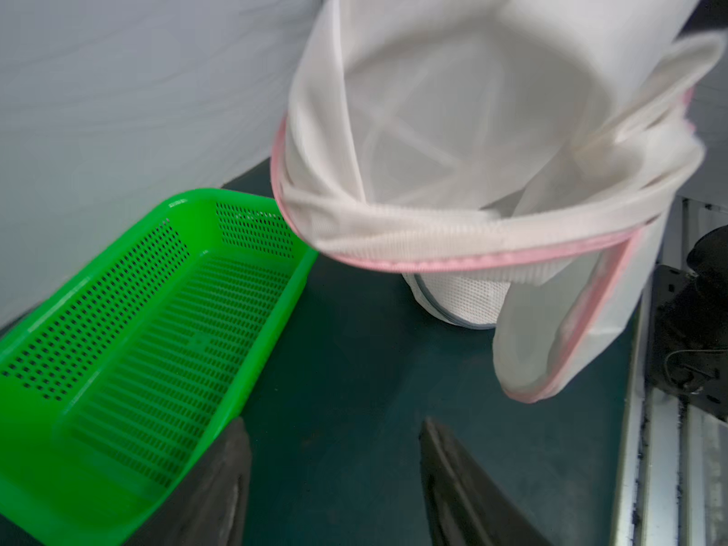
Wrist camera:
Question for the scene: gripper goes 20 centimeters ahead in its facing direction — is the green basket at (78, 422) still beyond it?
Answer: no
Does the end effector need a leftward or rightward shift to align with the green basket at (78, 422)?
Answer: Pretty sure it's left.
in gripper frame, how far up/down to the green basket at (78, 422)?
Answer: You'd move 21.4 centimeters down.
